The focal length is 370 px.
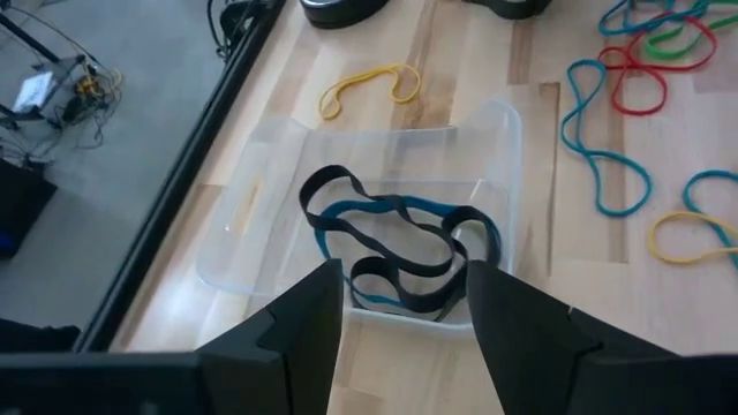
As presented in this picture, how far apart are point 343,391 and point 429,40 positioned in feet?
1.11

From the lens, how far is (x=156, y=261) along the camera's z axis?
0.38 metres

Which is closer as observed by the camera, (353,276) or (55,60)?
(353,276)

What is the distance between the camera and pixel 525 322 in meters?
0.07

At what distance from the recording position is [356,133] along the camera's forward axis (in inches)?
14.27

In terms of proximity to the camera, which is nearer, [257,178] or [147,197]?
[257,178]

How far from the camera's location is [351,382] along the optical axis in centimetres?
25.4

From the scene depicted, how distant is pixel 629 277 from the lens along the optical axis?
0.743 feet

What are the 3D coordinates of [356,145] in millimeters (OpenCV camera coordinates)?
(-15, -62, 355)

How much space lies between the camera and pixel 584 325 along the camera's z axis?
0.219 ft

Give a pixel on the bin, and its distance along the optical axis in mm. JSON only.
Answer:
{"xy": [506, 126], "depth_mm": 308}

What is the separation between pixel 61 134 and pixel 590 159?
3.19 meters

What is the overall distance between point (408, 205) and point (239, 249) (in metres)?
0.17

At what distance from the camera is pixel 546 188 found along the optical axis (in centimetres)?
27.1

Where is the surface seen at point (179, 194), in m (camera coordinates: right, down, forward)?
(-0.207, -0.018, 0.400)

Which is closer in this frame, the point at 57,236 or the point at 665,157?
the point at 665,157

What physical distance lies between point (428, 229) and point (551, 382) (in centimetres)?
20.9

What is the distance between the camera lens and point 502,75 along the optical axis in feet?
1.09
